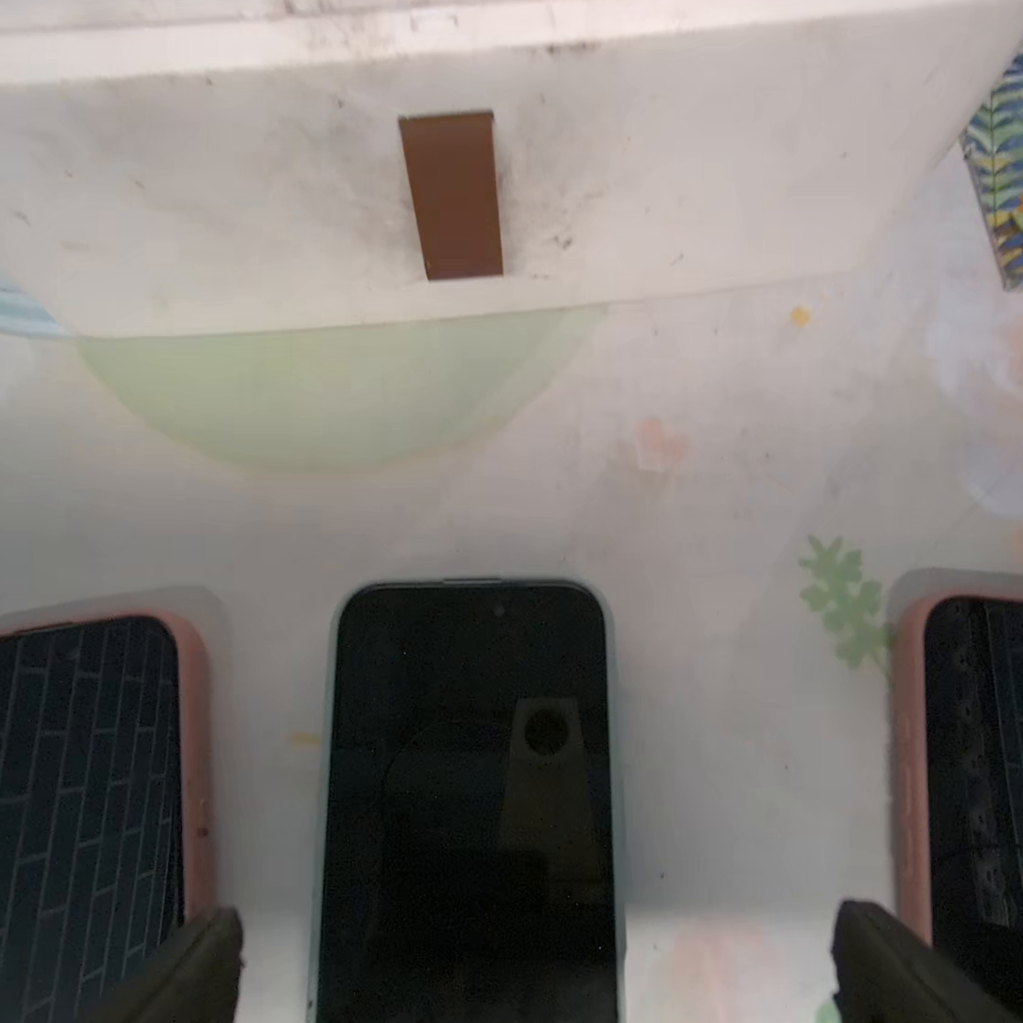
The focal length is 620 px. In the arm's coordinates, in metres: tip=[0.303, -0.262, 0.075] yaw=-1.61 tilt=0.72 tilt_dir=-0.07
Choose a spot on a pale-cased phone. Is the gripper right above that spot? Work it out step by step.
Pale-cased phone: at (468, 815)
Spot straight below the gripper: (530, 851)
Error right in the picture ≈ -0.015 m
Error up in the picture ≈ 0.007 m
Picture right, in the arm's axes = (cos(yaw), sin(yaw)) = (cos(-1.61), sin(-1.61)) = (-0.039, -0.999)
Picture up, in the arm's axes = (-sin(yaw), cos(yaw)) = (0.999, -0.039)
Move = error right * picture right + error up * picture up = -0.015 * (-0.039, -0.999) + 0.007 * (0.999, -0.039) = (0.008, 0.015) m
Target = tip + move = (0.303, -0.262) + (0.008, 0.015) = (0.311, -0.247) m
Length of the move = sqrt(0.008^2 + 0.015^2) = 0.017 m
Lined up (within 0.02 m)? 0.017 < 0.02, so yes
